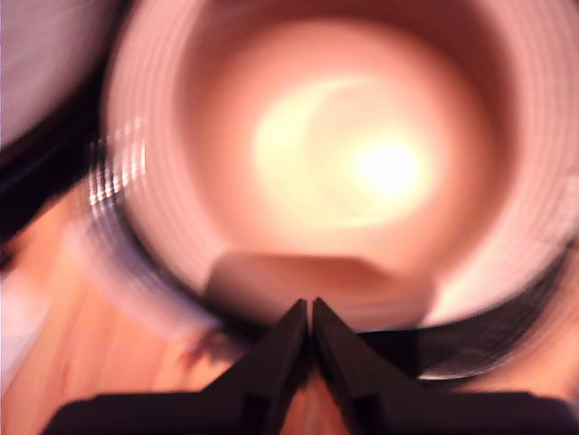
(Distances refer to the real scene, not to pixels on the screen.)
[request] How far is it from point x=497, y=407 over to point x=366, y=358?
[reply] ~3.9 cm
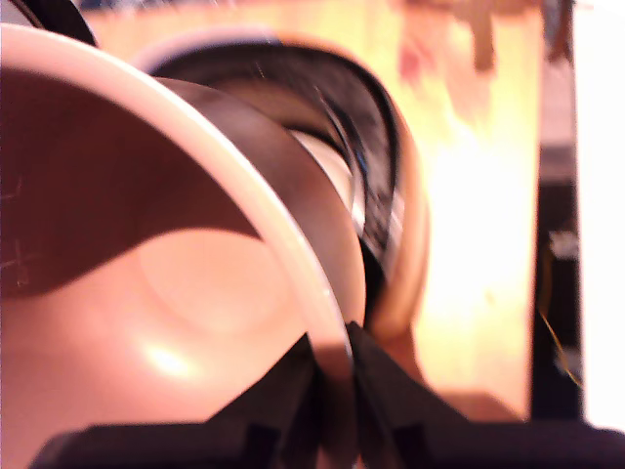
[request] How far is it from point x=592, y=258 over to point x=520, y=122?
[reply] ~13.7 cm
